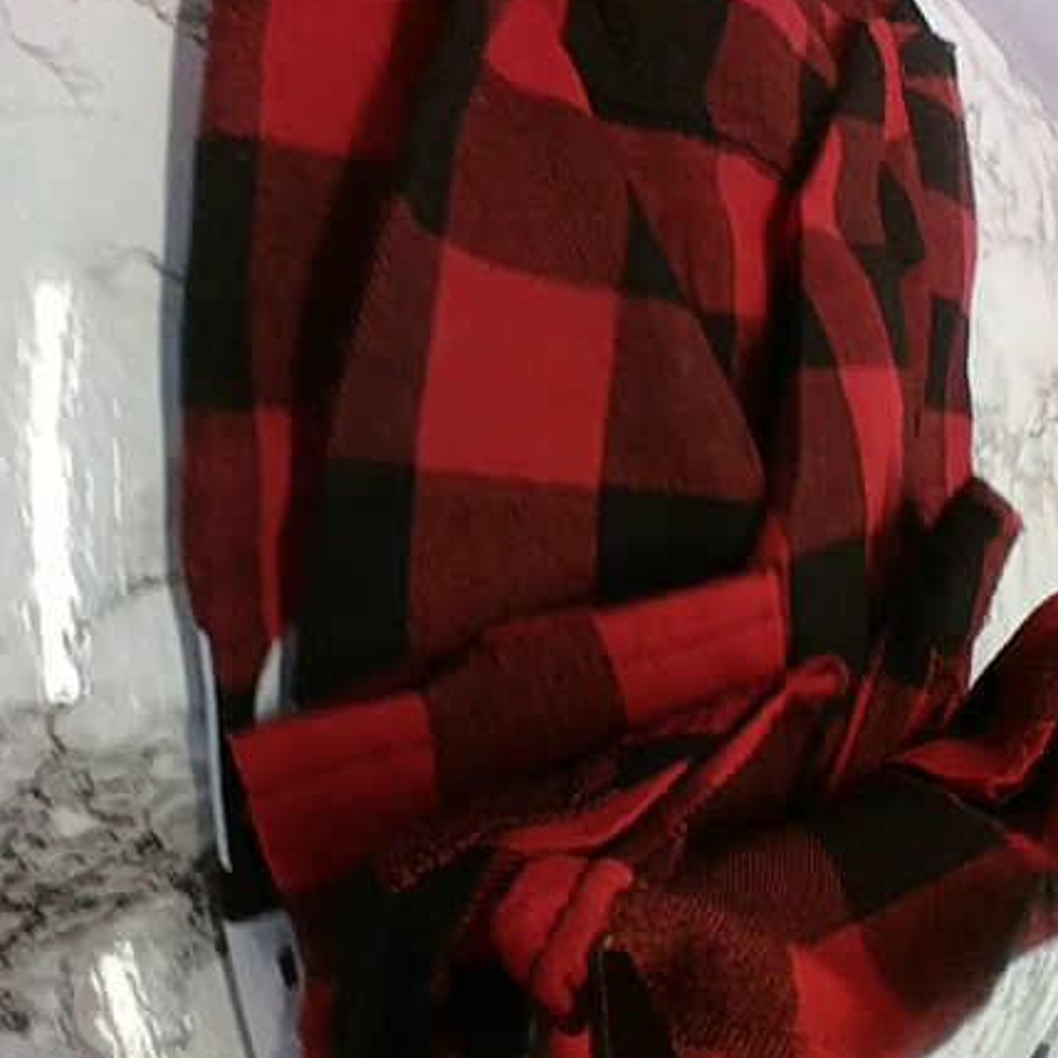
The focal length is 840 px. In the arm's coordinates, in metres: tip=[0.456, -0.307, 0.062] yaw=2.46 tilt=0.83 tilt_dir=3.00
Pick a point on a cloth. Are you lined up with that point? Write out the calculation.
Cloth: pixel (574, 352)
Spot straight below the gripper: (358, 862)
Offset right in the picture ≈ 0.037 m
Offset up in the picture ≈ 0.086 m
Picture right, in the arm's axes = (cos(yaw), sin(yaw)) = (cos(2.46), sin(2.46)) = (-0.777, 0.630)
Picture up, in the arm's axes = (-sin(yaw), cos(yaw)) = (-0.630, -0.777)
Move = offset right × picture right + offset up × picture up = 0.037 × (-0.777, 0.630) + 0.086 × (-0.630, -0.777) = (-0.083, -0.044) m
New position = tip + move = (0.456, -0.307) + (-0.083, -0.044) = (0.373, -0.351) m
Length of the move = √((-0.083)² + (-0.044)²) = 0.094 m
Lined up (within 0.02 m)? 0.094 ≥ 0.02, so no
